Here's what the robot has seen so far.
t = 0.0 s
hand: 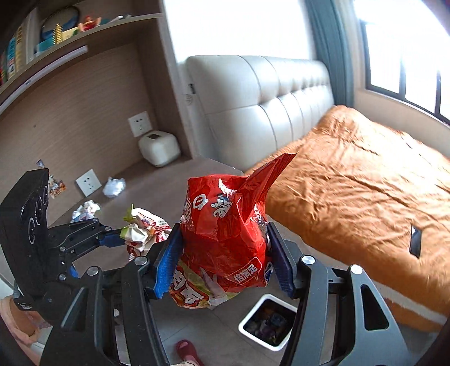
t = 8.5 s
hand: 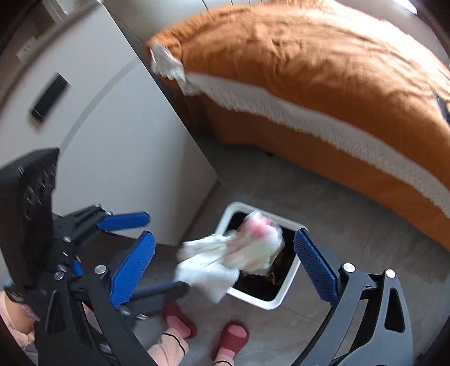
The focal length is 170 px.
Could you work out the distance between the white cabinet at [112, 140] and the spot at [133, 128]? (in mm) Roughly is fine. 50
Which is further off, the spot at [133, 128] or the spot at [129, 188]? spot at [129, 188]
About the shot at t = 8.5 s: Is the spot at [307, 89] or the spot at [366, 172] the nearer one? spot at [307, 89]
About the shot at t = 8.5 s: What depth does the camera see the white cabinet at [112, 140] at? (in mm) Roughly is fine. 268
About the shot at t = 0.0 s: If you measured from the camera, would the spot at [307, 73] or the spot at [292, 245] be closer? spot at [292, 245]
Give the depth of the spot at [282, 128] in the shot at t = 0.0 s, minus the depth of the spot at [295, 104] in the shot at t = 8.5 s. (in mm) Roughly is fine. 564
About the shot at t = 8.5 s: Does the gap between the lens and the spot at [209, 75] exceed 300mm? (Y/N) Y.
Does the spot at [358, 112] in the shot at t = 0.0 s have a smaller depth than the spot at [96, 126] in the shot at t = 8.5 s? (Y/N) N.
